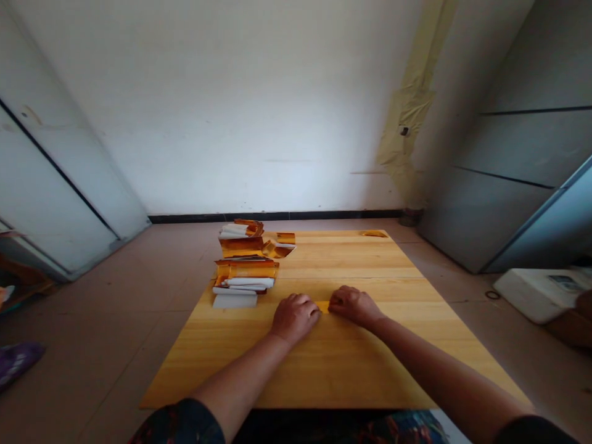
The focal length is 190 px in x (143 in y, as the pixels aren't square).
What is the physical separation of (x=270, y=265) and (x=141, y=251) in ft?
4.999

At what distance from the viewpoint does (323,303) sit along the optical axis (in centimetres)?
47.2

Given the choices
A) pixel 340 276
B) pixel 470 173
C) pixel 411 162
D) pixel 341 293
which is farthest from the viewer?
pixel 411 162

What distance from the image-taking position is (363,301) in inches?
16.01

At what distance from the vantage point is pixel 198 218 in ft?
6.466

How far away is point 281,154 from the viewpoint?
59.95 inches

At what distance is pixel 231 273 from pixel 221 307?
0.113m

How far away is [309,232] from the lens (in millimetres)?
787

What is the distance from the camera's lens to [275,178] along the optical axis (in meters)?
1.678

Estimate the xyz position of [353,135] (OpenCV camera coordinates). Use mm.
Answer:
(420, -843, 1408)

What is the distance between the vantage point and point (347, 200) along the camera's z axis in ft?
5.927

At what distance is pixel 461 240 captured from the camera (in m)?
1.227

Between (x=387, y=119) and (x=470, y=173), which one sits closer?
(x=470, y=173)

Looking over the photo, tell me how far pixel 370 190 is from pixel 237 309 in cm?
162.3

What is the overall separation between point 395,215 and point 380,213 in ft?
0.442

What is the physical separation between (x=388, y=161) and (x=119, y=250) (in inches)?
92.29

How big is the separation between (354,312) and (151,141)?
1.947 meters

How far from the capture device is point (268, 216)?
73.74 inches

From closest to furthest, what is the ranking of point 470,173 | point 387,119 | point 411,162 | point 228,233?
1. point 228,233
2. point 470,173
3. point 387,119
4. point 411,162

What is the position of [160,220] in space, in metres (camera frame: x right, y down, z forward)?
(-1.343, -0.018, 1.930)

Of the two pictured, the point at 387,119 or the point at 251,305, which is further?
the point at 387,119

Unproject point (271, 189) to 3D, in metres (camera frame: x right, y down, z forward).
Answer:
(-0.218, -0.389, 1.741)

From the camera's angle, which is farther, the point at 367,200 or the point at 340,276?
the point at 367,200
